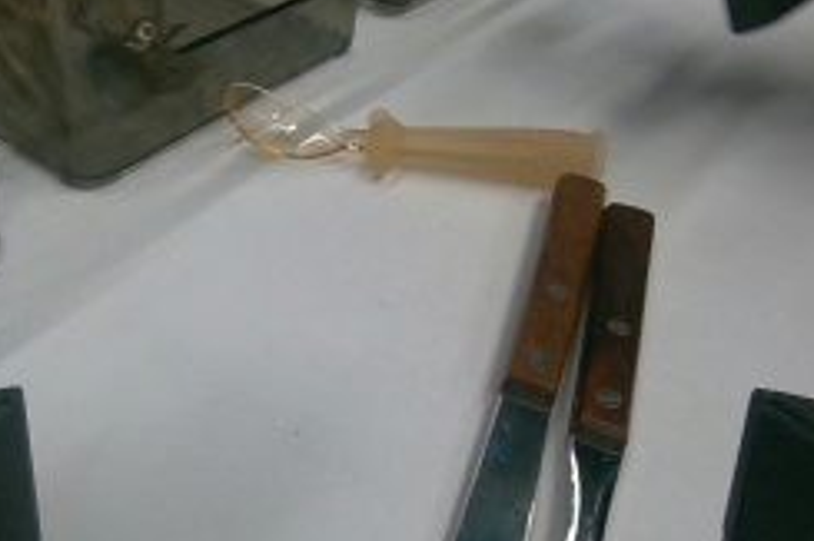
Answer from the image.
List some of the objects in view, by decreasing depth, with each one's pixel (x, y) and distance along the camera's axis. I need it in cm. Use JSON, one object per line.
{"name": "beige handled utensil", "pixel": [274, 124], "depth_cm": 25.8}
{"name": "knife with wooden handle", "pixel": [606, 383], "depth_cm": 17.7}

